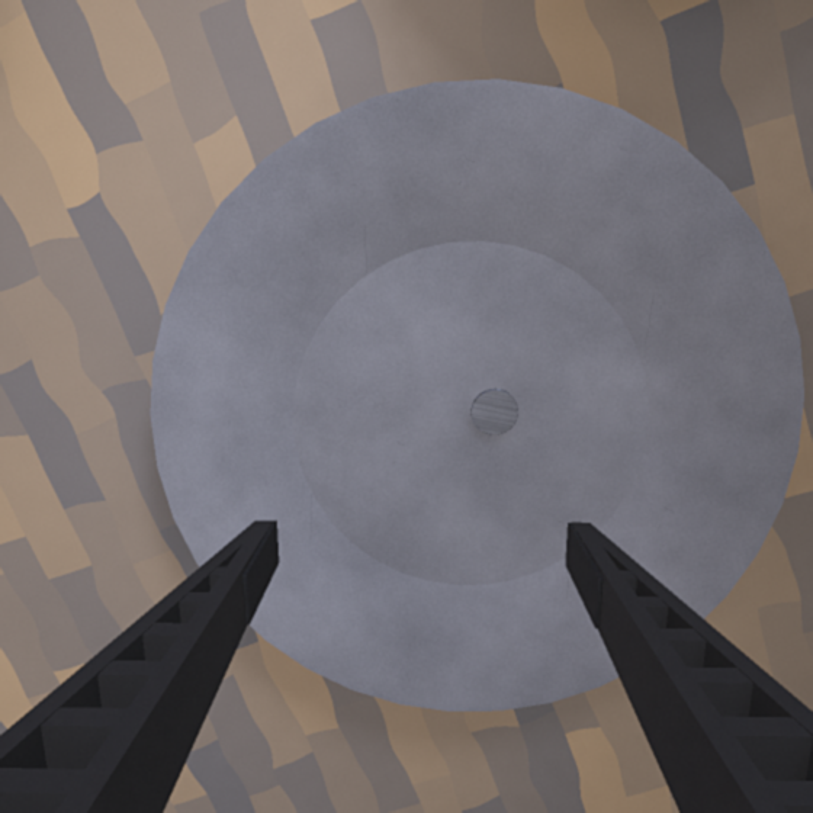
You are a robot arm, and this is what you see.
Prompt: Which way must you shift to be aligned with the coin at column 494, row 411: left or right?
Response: Right.

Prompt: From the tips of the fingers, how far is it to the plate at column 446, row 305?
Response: About 0.126 m.

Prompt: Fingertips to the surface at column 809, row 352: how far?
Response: About 0.194 m.

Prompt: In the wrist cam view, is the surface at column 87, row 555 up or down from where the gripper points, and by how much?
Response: Down by 0.065 m.

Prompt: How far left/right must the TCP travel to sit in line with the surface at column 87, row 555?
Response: Left by 0.143 m.

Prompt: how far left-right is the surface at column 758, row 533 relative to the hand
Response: Right by 0.130 m.

